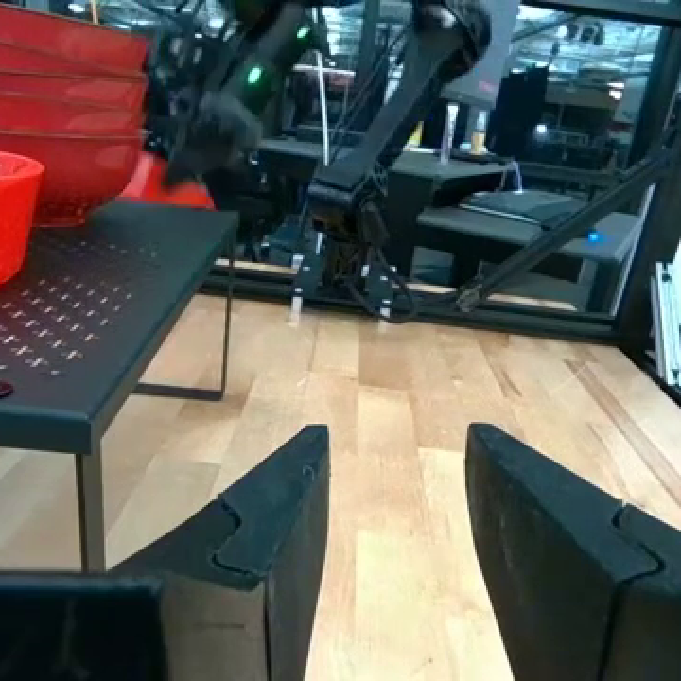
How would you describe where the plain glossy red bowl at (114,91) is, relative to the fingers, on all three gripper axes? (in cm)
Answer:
left by 12.9, up by 7.3 and forward by 25.9
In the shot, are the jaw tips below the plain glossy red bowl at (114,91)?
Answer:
yes
